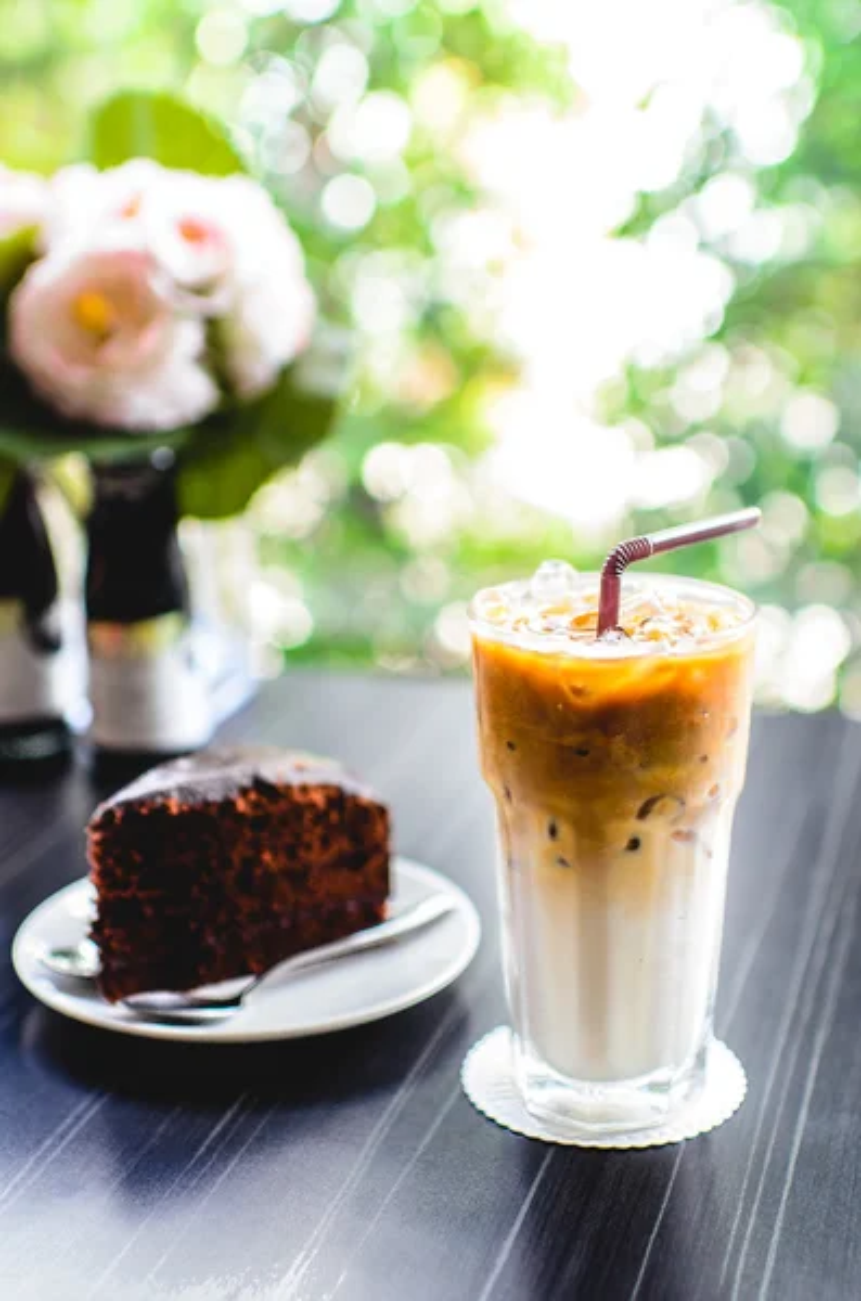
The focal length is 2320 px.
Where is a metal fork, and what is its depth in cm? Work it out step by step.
Location: (280, 972)
Opposite edges: (55, 972), (454, 907)
Size in pixels = √((454 − 55)² + (972 − 907)²) = 404 px
Physical size ≈ 13.3 cm
Distance = focal length × physical size / size in pixels = 2320 × 13.3 / 404 = 76.4 cm
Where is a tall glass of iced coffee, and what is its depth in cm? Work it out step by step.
Location: (610, 831)
Opposite edges: (610, 1130), (627, 580)
Size in pixels = √((627 − 610)² + (1130 − 580)²) = 550 px
Physical size ≈ 16.4 cm
Distance = focal length × physical size / size in pixels = 2320 × 16.4 / 550 = 69.2 cm
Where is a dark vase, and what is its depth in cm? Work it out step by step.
Location: (142, 616)
Opposite edges: (129, 465), (152, 753)
Size in pixels = √((152 − 129)² + (753 − 465)²) = 289 px
Physical size ≈ 12.2 cm
Distance = focal length × physical size / size in pixels = 2320 × 12.2 / 289 = 97.9 cm
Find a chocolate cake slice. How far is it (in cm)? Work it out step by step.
Location: (230, 866)
Opposite edges: (96, 916), (387, 814)
Size in pixels = √((387 − 96)² + (916 − 814)²) = 308 px
Physical size ≈ 10.3 cm
Distance = focal length × physical size / size in pixels = 2320 × 10.3 / 308 = 77.6 cm
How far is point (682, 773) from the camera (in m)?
0.676
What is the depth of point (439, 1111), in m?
0.700
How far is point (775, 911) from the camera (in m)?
0.830
